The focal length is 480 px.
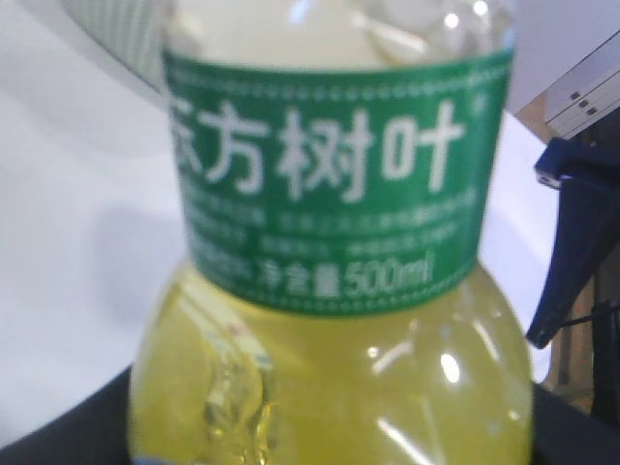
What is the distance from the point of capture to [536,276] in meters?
0.546

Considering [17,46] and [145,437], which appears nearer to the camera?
[145,437]

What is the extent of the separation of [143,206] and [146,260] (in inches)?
1.62

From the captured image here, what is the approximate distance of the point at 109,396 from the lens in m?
0.079

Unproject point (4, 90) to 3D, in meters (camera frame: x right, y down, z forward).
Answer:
(-0.210, -0.086, 0.330)

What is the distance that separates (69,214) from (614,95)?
7.843 feet

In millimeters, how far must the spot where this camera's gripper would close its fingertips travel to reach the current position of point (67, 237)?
239

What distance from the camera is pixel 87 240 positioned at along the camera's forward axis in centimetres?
30.7

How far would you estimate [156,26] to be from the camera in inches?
13.69

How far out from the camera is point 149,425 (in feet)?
0.234

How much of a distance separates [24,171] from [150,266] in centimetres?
9.9

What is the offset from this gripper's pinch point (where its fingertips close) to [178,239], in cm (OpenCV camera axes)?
(-9.6, -1.5, 21.9)

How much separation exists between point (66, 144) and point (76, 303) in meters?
0.116

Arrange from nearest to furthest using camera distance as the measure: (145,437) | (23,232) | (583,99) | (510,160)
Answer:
(145,437) → (23,232) → (510,160) → (583,99)

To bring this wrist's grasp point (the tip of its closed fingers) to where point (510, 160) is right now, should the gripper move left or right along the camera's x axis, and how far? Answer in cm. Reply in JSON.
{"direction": "right", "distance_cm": 27.1}

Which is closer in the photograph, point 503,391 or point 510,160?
point 503,391

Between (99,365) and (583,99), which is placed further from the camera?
(583,99)

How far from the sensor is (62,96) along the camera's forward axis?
1.149ft

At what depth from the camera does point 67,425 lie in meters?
0.071

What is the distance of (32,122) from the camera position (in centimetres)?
32.9

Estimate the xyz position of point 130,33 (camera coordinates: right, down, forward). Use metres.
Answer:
(-0.134, -0.136, 0.357)

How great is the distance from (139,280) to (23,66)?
0.181 m

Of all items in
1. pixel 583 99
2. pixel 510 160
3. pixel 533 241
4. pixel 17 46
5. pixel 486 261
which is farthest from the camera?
pixel 583 99

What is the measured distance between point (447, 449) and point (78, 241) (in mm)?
274

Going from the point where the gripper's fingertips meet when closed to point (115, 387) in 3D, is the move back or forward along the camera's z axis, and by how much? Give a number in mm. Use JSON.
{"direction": "back", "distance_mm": 39}

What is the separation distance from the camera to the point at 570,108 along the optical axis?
7.335 ft

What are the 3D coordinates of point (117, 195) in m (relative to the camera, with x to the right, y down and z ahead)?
(-0.134, -0.015, 0.333)
